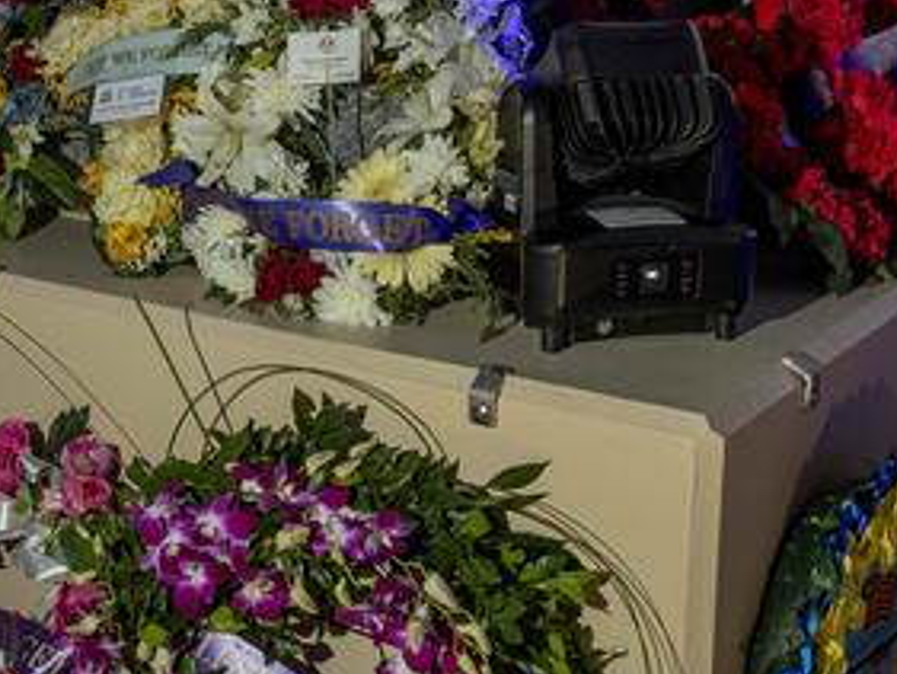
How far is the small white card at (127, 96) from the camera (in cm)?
282.7
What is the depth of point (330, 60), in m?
2.480
